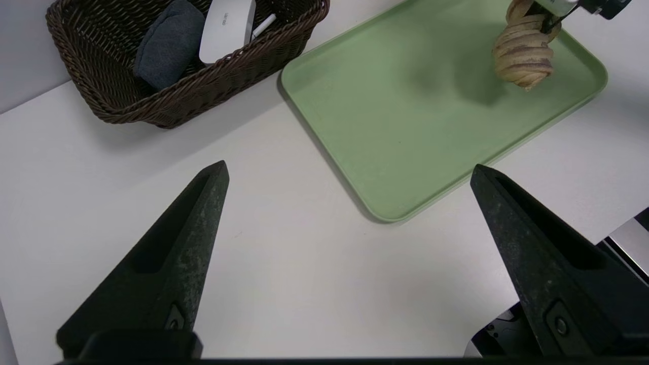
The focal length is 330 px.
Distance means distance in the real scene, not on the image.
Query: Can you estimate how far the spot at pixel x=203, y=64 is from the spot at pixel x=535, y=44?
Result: 40.7 cm
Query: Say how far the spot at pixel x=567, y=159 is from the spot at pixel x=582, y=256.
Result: Around 40.9 cm.
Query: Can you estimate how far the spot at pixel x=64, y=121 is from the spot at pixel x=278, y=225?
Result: Roughly 35.1 cm in a straight line.
